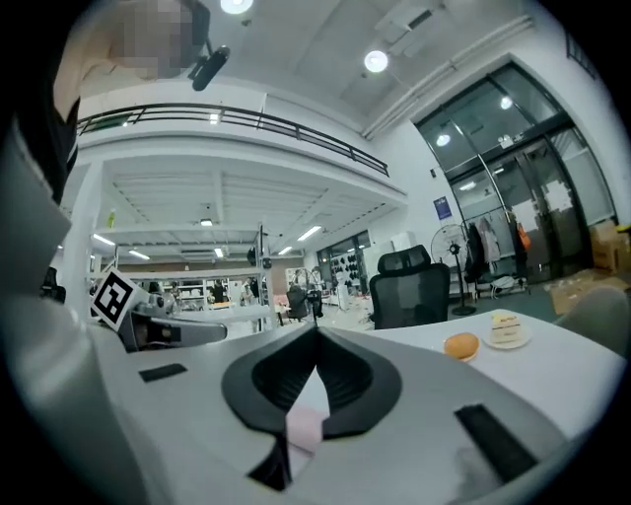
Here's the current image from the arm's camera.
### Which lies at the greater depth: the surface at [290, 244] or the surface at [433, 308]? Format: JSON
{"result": "surface at [290, 244]"}

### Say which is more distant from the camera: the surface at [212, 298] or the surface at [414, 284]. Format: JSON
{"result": "surface at [212, 298]"}

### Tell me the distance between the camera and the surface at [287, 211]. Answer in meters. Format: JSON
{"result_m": 3.44}

